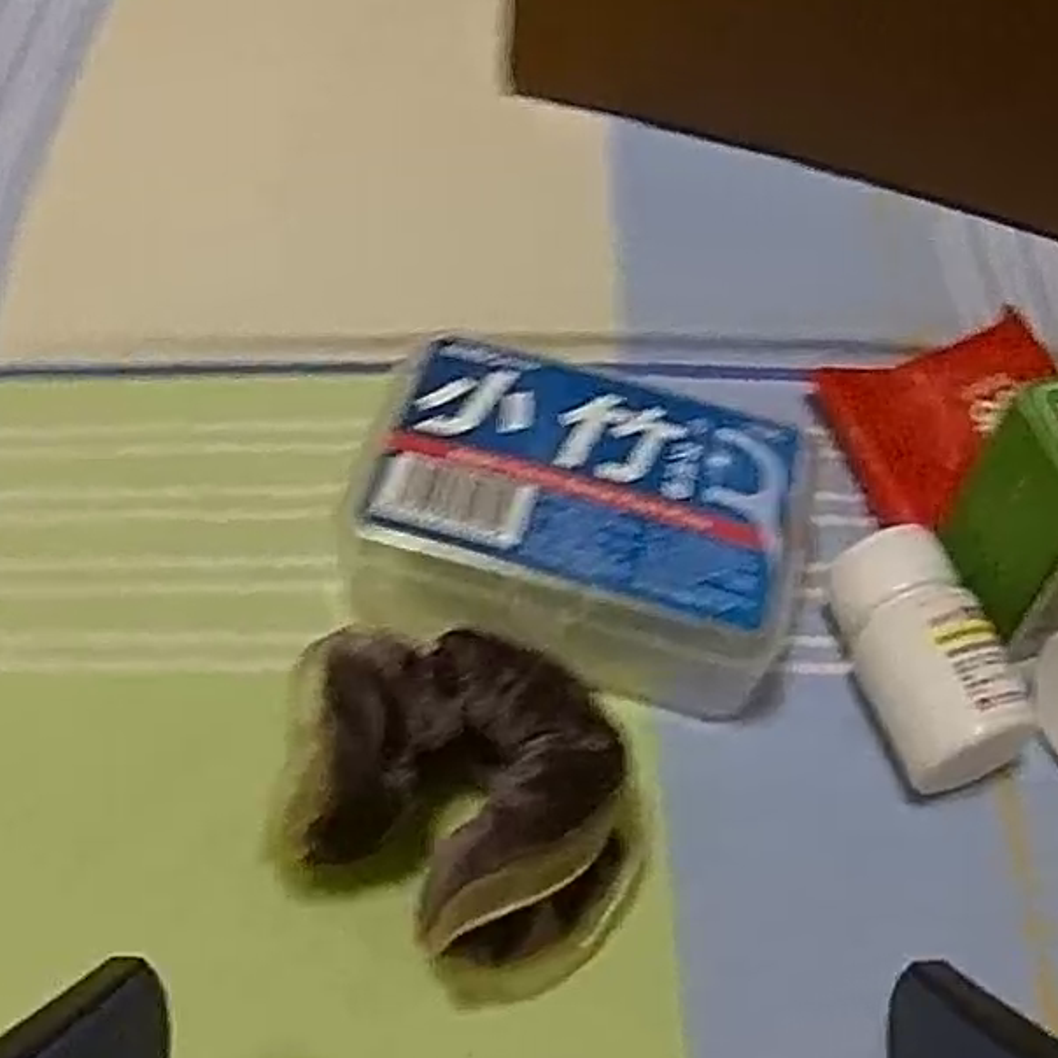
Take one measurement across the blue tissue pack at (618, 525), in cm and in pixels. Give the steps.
Actual span ≈ 8.3 cm
Endpoints: (367, 452), (804, 579)
Apparent span = sqrt((804 - 367)^2 + (579 - 452)^2) = 455 px
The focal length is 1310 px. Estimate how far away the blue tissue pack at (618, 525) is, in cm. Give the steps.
Depth = focal length * actual span / apparent span = 1310 * 8.3 / 455 = 23.9 cm
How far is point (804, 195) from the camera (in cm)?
31.5
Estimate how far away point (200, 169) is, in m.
0.30
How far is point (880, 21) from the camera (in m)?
0.27
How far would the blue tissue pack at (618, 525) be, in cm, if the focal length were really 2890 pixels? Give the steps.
Depth = focal length * actual span / apparent span = 2890 * 8.3 / 455 = 52.7 cm
